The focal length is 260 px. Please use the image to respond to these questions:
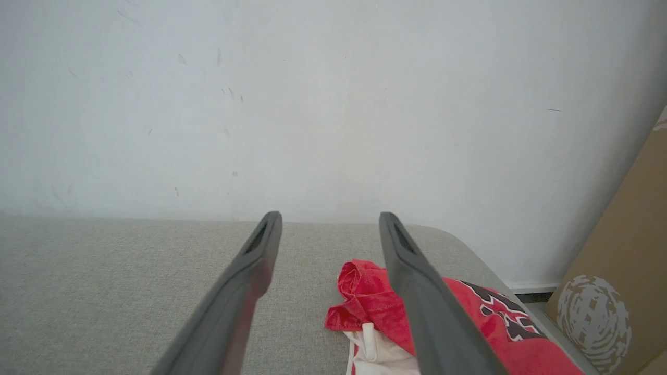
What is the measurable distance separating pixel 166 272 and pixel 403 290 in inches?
12.90

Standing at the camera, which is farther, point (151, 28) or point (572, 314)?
point (572, 314)

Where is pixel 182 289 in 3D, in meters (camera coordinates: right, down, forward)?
(-0.167, 0.116, 0.285)

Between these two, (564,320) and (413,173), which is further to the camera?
(564,320)

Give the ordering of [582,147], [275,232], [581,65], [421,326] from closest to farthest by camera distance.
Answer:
[421,326], [275,232], [581,65], [582,147]

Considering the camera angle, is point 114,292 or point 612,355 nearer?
point 114,292

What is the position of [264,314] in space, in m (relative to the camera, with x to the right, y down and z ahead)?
(-0.070, 0.133, 0.266)

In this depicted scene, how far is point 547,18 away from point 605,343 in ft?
2.386

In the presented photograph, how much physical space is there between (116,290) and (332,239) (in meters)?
0.278

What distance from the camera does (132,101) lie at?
0.468m

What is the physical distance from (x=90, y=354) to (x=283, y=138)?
16.07 inches

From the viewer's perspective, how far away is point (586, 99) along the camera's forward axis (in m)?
0.523

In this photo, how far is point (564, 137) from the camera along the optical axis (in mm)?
557

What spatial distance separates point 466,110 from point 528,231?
15.47 inches

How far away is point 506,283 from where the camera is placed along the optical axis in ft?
2.418

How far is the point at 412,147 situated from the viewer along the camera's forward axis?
21.49 inches

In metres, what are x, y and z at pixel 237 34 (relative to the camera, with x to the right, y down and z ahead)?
(-0.161, -0.261, 0.436)

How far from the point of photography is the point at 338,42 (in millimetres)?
453

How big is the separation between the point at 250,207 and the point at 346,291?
0.365m

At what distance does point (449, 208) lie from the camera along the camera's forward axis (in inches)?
24.24

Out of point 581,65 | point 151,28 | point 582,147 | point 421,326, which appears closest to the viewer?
point 421,326

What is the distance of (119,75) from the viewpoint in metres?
0.448

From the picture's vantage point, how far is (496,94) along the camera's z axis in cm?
51.0
